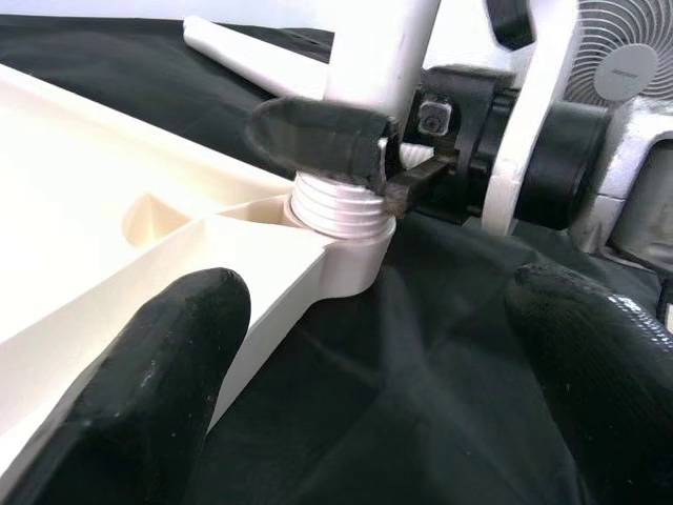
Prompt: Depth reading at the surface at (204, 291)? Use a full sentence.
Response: The distance from the camera to the surface at (204, 291) is 0.081m.

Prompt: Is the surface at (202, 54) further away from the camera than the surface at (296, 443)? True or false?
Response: True

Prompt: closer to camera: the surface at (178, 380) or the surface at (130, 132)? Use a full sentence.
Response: Of the surface at (178, 380) and the surface at (130, 132), the shallower in depth is the surface at (178, 380).

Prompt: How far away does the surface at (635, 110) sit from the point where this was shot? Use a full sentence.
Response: The range from the camera to the surface at (635, 110) is 0.132m.

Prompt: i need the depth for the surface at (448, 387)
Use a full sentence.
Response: Relative to the camera, the surface at (448, 387) sits at a depth of 0.183m.

